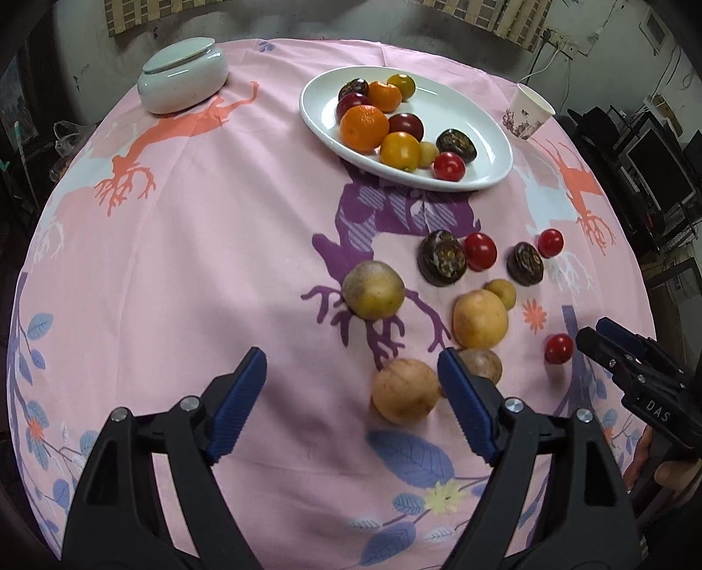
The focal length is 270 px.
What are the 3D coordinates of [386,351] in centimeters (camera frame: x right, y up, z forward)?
(2.4, -5.0, 18.0)

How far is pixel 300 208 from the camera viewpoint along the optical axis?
21.4 cm

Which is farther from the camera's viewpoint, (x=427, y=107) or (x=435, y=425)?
(x=427, y=107)

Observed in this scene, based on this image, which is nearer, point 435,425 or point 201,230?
point 435,425

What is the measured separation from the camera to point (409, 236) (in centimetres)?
21.7

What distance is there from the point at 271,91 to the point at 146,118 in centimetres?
19.2

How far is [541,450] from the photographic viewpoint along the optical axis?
0.189 feet

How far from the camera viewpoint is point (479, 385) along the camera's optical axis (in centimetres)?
8.6

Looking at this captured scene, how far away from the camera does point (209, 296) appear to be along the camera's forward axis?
0.18 meters

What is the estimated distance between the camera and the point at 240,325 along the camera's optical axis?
172 mm

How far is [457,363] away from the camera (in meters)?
0.10

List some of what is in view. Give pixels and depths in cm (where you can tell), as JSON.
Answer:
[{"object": "white lidded jar", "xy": [183, 74]}, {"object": "pink cloth", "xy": [228, 245], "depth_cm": 19.3}, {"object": "white plate", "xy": [482, 131], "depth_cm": 29.2}]

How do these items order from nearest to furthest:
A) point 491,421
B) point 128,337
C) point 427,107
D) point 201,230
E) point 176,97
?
1. point 491,421
2. point 128,337
3. point 201,230
4. point 176,97
5. point 427,107

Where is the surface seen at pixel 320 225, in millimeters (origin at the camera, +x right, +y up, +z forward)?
(-24, 42, 211)

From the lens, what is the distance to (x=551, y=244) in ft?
0.74

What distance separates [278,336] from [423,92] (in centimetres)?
37.5

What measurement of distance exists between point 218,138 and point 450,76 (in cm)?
42.4

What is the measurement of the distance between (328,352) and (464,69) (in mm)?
611
